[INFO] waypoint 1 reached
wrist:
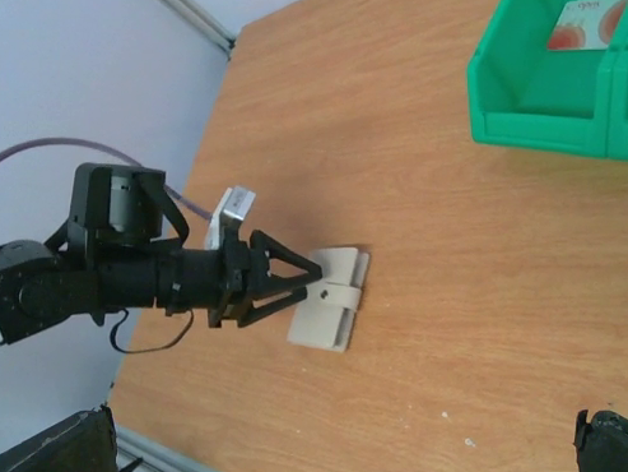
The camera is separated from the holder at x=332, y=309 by 0.50 m.
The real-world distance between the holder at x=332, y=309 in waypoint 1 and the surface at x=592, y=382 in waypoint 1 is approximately 0.24 m.
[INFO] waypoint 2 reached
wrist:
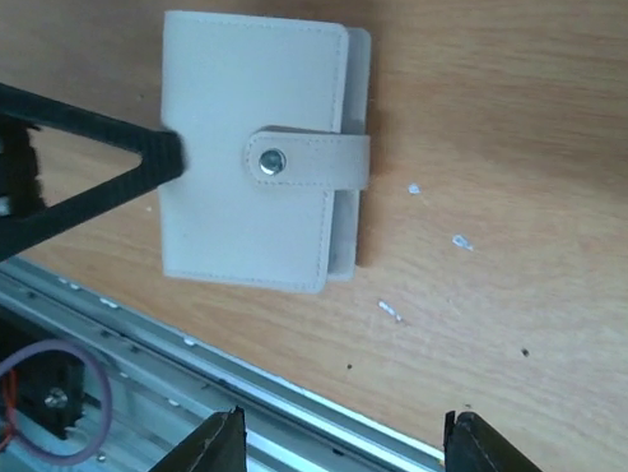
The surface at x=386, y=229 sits 0.22 m from the camera.
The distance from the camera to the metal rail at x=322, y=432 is 0.26 m.
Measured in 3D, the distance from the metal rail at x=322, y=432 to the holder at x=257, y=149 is 0.15 m.
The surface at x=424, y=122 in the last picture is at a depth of 0.20 m.
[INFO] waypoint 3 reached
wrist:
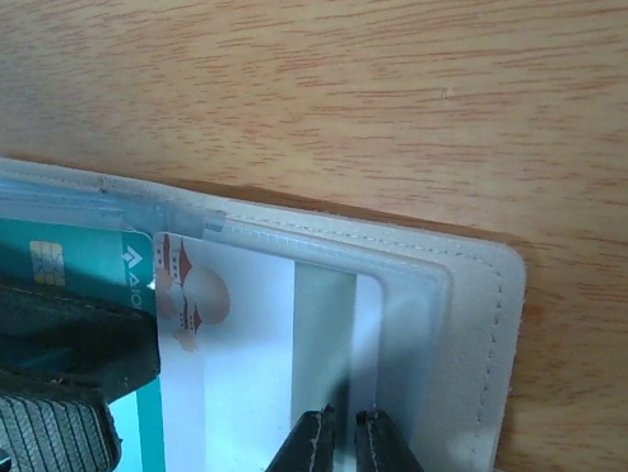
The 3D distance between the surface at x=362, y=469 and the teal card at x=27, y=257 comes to 0.09 m.
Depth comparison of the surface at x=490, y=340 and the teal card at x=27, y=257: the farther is the teal card at x=27, y=257.
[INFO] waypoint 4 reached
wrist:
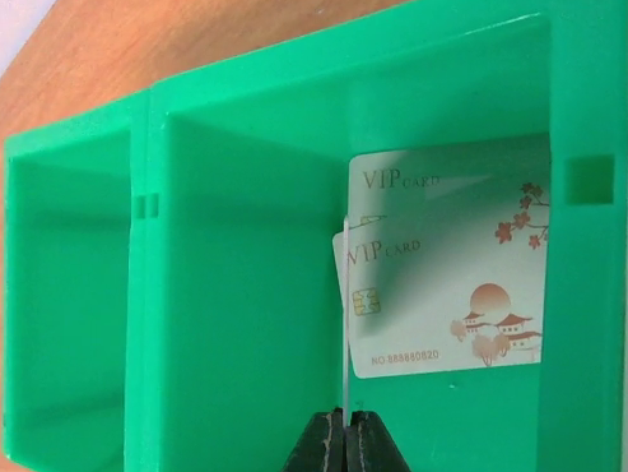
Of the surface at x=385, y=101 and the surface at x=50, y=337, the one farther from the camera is the surface at x=50, y=337.
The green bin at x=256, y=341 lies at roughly 0.16 m from the camera.
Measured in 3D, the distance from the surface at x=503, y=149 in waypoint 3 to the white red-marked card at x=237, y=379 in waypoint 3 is 0.07 m.
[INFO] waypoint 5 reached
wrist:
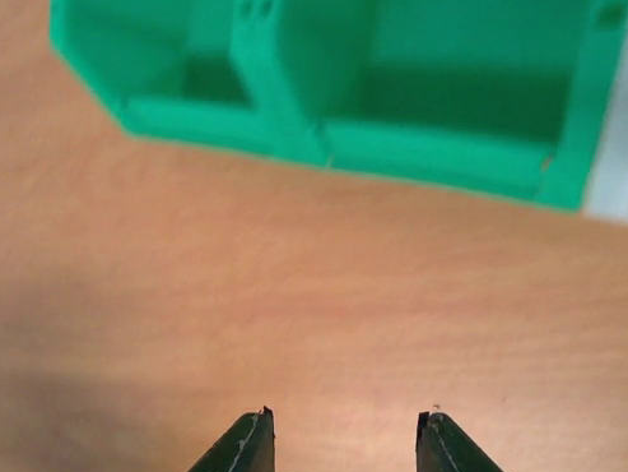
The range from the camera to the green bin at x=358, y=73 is 0.24 m.
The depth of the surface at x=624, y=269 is 0.20 m.
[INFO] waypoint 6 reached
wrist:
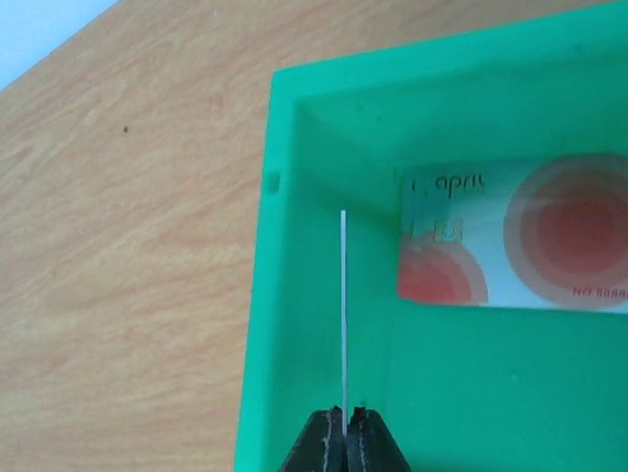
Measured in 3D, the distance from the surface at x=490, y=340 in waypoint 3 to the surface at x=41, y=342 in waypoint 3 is 0.10 m.
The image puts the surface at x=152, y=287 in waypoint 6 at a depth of 0.29 m.
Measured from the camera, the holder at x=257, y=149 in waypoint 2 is 0.20 m away.
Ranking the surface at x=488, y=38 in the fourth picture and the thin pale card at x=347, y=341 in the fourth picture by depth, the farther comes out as the thin pale card at x=347, y=341 in the fourth picture.
